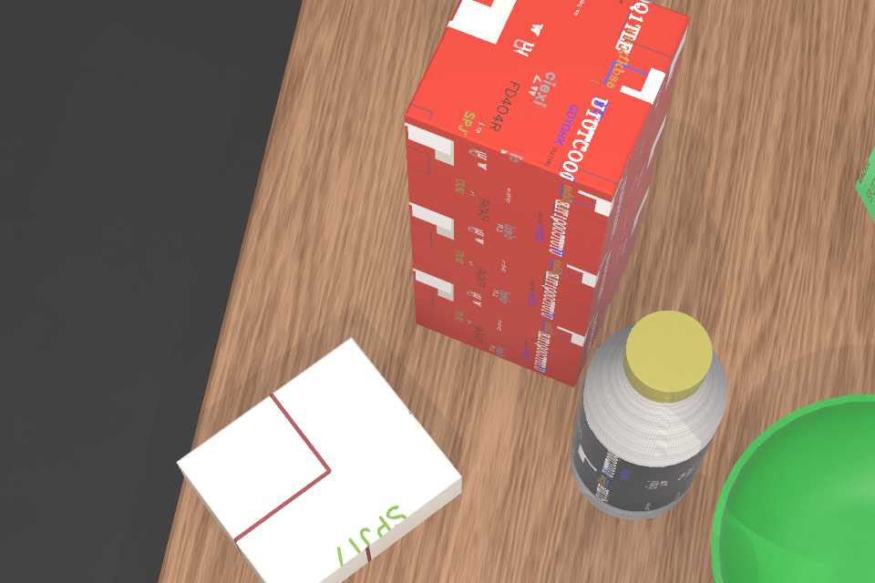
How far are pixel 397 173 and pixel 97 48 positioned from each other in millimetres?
789

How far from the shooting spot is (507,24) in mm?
630

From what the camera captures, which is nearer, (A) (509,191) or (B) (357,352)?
(A) (509,191)

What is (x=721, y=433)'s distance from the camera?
0.80 m

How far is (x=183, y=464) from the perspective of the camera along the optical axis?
764 mm

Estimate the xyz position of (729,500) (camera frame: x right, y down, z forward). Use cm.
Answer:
(11.6, 8.3, 75.5)

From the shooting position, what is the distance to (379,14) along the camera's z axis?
2.838 ft

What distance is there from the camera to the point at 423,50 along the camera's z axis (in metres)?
0.86

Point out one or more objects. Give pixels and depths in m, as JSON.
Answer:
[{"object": "box", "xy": [535, 169], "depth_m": 0.616}]

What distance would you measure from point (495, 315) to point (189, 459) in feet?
0.45

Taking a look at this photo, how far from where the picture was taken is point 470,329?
0.79 metres

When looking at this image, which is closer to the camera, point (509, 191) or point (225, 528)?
point (509, 191)

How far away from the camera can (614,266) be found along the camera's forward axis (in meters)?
0.75

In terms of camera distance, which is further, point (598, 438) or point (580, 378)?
point (580, 378)

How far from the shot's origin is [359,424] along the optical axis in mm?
769

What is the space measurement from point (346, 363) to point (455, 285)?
0.06m

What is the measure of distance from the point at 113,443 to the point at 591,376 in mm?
816

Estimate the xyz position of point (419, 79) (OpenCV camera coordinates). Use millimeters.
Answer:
(-8, -95, 853)
